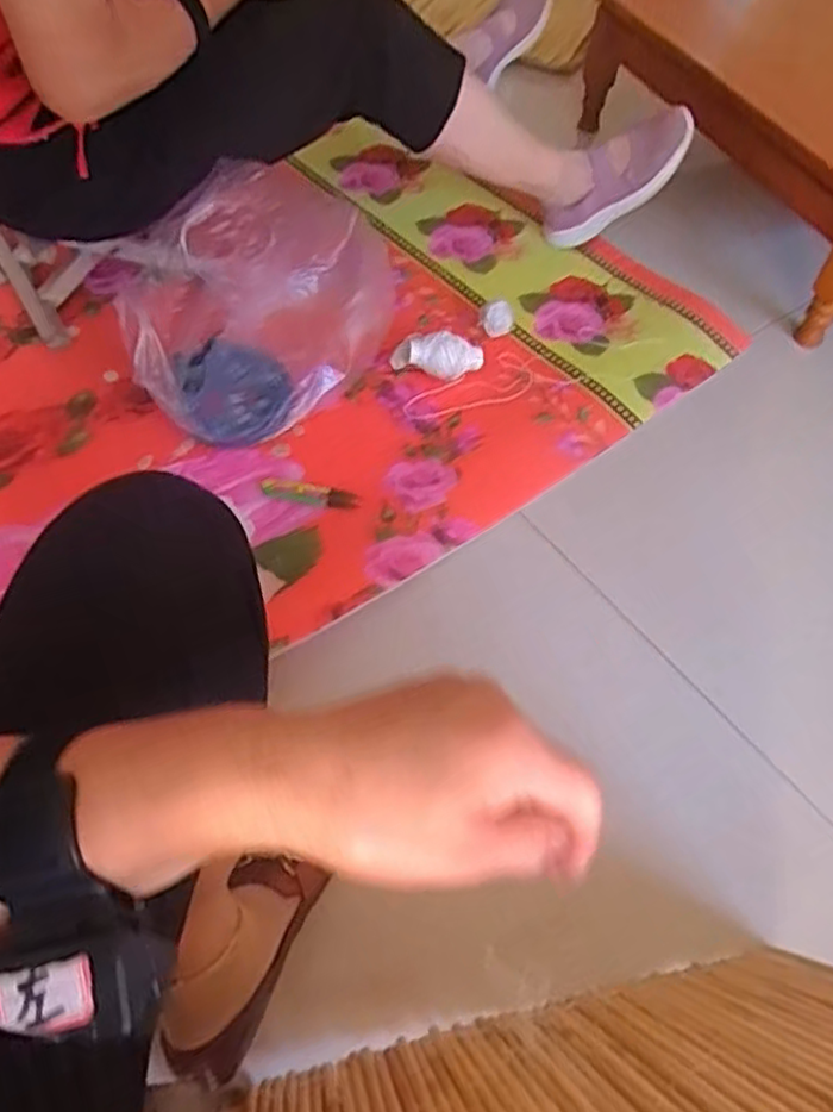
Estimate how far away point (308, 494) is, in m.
0.96
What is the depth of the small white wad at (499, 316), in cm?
111.5
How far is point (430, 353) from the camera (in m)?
1.04
